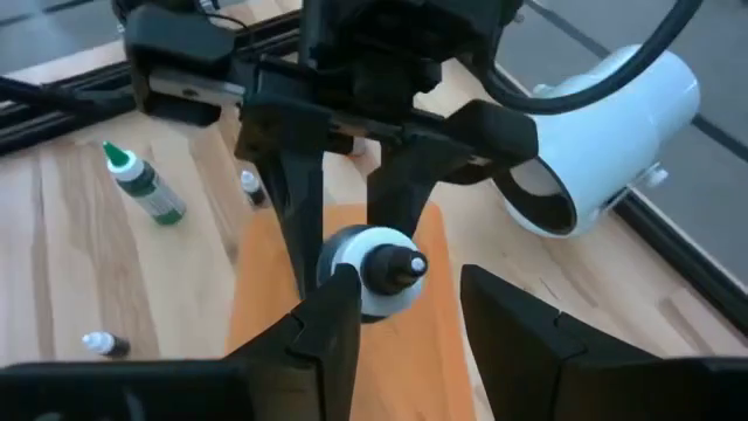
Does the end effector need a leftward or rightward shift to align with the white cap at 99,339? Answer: left
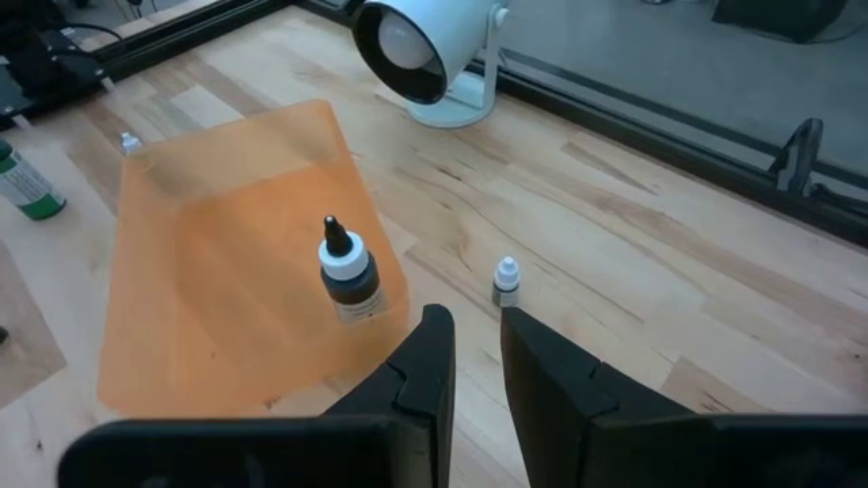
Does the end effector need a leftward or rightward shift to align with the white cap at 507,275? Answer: right
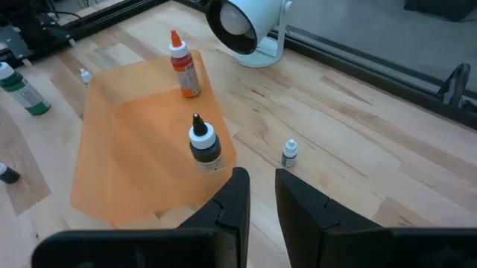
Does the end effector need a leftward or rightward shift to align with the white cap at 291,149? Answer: right
